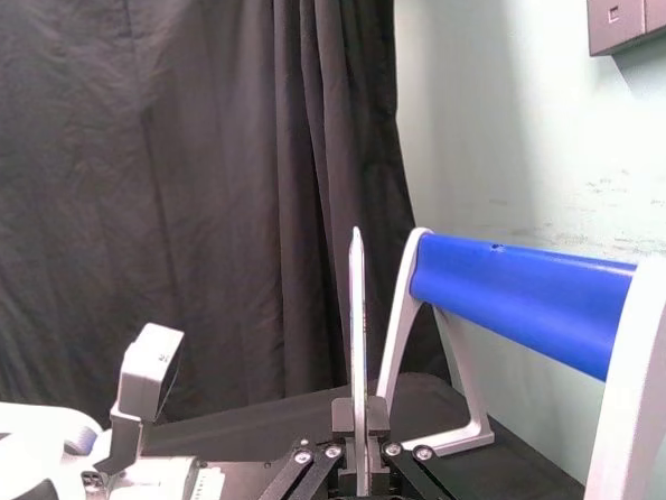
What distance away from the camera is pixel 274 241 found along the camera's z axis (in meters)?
1.073

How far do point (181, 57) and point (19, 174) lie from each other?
0.546 metres

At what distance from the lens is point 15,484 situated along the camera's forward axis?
0.959 feet

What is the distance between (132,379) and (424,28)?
1.117 meters

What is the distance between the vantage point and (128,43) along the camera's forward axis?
1114 mm

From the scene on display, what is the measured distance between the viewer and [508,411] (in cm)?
100.4

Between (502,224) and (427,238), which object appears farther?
(502,224)

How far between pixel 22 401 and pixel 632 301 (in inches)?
58.66

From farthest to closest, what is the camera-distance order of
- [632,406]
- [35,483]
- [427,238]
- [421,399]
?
[421,399]
[427,238]
[35,483]
[632,406]

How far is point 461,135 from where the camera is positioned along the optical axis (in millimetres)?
1019

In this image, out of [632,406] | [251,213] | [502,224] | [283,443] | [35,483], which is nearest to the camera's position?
[632,406]

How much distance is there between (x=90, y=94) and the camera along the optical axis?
1.134 metres

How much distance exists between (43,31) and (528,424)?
1511 mm

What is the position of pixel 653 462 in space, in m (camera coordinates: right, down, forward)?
(0.168, 0.111, 0.229)

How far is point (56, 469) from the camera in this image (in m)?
0.303

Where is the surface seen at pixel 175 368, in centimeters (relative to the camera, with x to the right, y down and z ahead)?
(-9.5, 7.1, 26.4)

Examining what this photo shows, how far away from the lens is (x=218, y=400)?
1187 mm

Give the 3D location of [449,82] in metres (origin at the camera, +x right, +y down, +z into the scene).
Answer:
(0.274, -0.395, 1.036)

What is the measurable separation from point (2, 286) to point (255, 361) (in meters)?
0.744

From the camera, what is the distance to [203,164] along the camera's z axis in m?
1.131

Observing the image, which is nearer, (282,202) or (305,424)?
(305,424)

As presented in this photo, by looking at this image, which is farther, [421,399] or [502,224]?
[502,224]

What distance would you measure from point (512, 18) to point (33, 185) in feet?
4.011
